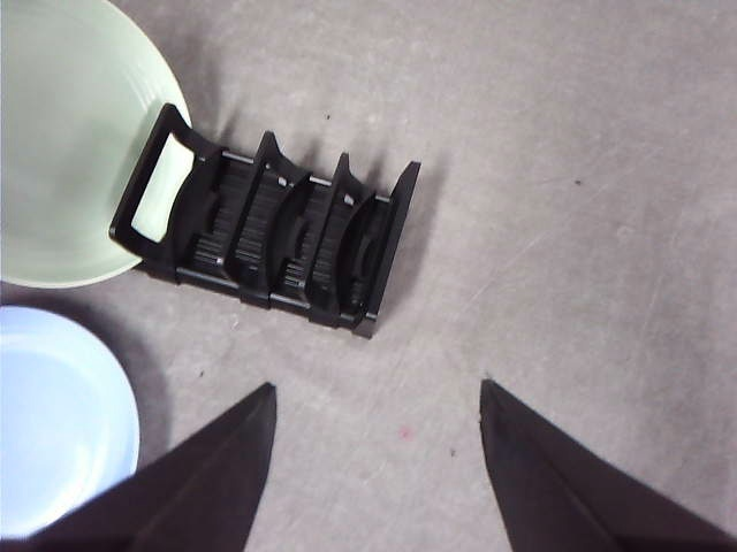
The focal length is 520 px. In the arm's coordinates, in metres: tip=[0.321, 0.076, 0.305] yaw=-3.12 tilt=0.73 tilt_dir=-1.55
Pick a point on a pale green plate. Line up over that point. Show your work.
Pale green plate: at (88, 83)
Spot straight below the gripper: (374, 445)
Offset right in the picture ≈ -0.208 m
Offset up in the picture ≈ 0.241 m
Picture right, in the arm's axes = (cos(yaw), sin(yaw)) = (cos(-3.12), sin(-3.12)) = (-1.000, -0.022)
Picture up, in the arm's axes = (-sin(yaw), cos(yaw)) = (0.022, -1.000)
Move = offset right × picture right + offset up × picture up = -0.208 × (-1.000, -0.022) + 0.241 × (0.022, -1.000) = (0.213, -0.236) m
Target = tip + move = (0.321, 0.076) + (0.213, -0.236) = (0.534, -0.160) m
Distance to move = √(0.213² + (-0.236)²) = 0.318 m
Lined up before the move (within 0.02 m)? 0.318 ≥ 0.02, so no
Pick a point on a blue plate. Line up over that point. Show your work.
Blue plate: at (70, 437)
Spot straight below the gripper: (374, 445)
Offset right in the picture ≈ -0.212 m
Offset up in the picture ≈ 0.003 m
Picture right, in the arm's axes = (cos(yaw), sin(yaw)) = (cos(-3.12), sin(-3.12)) = (-1.000, -0.022)
Picture up, in the arm's axes = (-sin(yaw), cos(yaw)) = (0.022, -1.000)
Move = offset right × picture right + offset up × picture up = -0.212 × (-1.000, -0.022) + 0.003 × (0.022, -1.000) = (0.212, 0.002) m
Target = tip + move = (0.321, 0.076) + (0.212, 0.002) = (0.533, 0.078) m
Distance to move = √(0.212² + 0.002²) = 0.212 m
Lined up before the move (within 0.02 m)? 0.212 ≥ 0.02, so no
